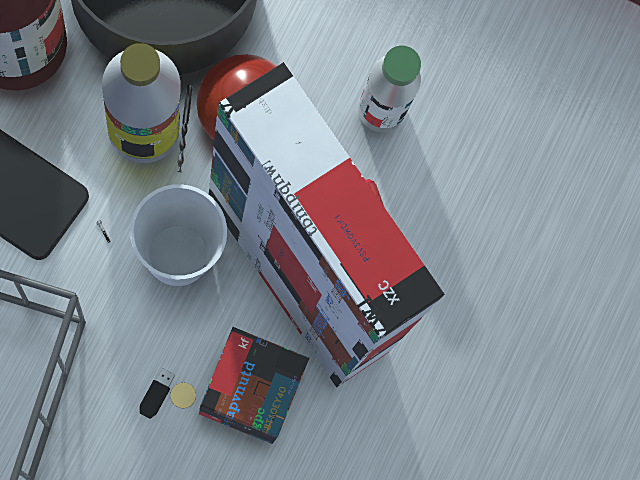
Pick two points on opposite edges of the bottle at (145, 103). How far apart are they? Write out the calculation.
Physical size ≈ 5.9 cm
Edge pixels: (104, 103), (179, 103)
Apparent size = 179 − 104 = 75 px
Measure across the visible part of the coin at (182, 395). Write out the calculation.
Physical size ≈ 2.1 cm
Edge pixels: (170, 395), (195, 395)
Apparent size = 195 − 170 = 25 px
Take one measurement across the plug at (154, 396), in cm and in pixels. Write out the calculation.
Physical size ≈ 4.1 cm
Edge pixels: (145, 415), (168, 372)
Apparent size = √((168 − 145)² + (415 − 372)²) = 49 px
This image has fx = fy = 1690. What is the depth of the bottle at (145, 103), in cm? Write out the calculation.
Distance from the camera = focal length × physical size ÷ apparent size = 1690 × 5.9 ÷ 75 = 132.9 cm
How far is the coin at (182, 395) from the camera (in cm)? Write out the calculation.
Distance from the camera = focal length × physical size ÷ apparent size = 1690 × 2.1 ÷ 25 = 142.0 cm
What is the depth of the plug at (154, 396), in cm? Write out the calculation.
Distance from the camera = focal length × physical size ÷ apparent size = 1690 × 4.1 ÷ 49 = 141.4 cm
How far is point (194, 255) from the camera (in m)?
1.437
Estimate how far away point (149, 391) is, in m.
1.408
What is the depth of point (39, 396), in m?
1.277
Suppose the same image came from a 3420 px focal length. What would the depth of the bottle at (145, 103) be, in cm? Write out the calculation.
Distance from the camera = focal length × physical size ÷ apparent size = 3420 × 5.9 ÷ 75 = 269.0 cm
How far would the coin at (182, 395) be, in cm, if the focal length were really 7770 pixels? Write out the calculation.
Distance from the camera = focal length × physical size ÷ apparent size = 7770 × 2.1 ÷ 25 = 652.7 cm
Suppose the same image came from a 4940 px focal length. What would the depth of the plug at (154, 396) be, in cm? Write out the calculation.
Distance from the camera = focal length × physical size ÷ apparent size = 4940 × 4.1 ÷ 49 = 413.3 cm
